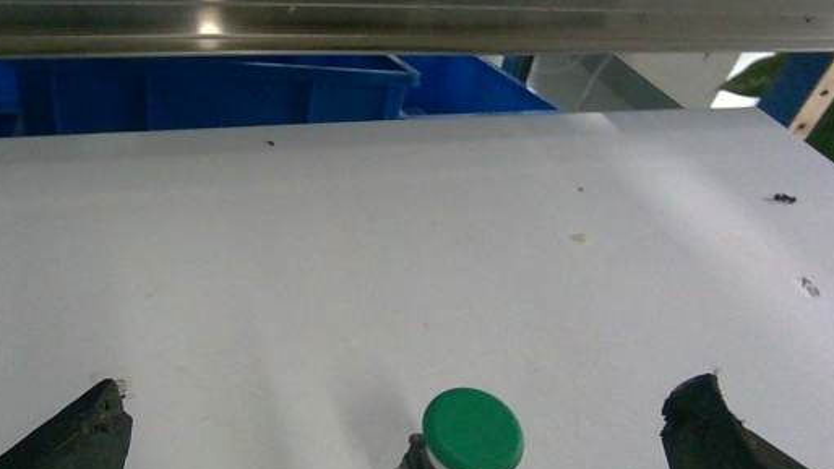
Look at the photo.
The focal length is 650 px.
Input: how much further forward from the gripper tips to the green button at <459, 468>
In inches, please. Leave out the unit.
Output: 3.1
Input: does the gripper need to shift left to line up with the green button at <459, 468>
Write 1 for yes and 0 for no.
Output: 0
